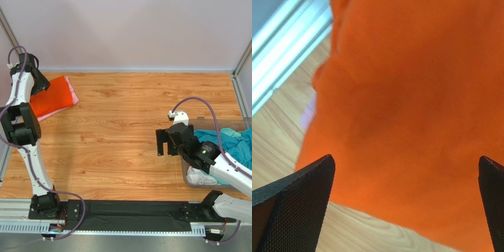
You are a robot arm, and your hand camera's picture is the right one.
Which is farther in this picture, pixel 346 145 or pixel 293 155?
pixel 293 155

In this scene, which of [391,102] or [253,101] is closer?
[391,102]

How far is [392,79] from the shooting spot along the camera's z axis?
20.6 centimetres

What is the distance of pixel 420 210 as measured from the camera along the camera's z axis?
0.233 meters

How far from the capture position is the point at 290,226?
97mm

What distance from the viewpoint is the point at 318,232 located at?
12.6 cm

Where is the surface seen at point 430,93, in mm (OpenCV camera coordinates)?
(45, -27, 207)

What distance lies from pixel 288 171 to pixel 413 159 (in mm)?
125

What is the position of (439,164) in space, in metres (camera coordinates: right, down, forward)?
(0.056, 0.035, 0.219)

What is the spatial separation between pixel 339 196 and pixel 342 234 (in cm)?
6.0

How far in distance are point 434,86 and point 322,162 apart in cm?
11.7

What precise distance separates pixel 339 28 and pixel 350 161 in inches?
4.45

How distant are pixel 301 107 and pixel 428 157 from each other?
124 mm

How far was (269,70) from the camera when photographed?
227 mm

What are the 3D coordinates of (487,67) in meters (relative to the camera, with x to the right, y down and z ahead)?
(0.091, -0.049, 0.196)

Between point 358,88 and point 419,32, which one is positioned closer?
point 419,32

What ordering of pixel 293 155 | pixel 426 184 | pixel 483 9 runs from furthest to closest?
pixel 293 155 > pixel 426 184 > pixel 483 9

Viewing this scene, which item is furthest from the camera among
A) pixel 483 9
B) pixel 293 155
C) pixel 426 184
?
pixel 293 155

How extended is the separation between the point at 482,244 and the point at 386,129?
6.44 inches

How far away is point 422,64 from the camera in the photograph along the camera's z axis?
200mm

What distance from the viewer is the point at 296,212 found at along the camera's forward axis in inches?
3.99

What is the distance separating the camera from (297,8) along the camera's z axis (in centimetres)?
21.0

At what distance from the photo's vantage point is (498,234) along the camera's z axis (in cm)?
10.8
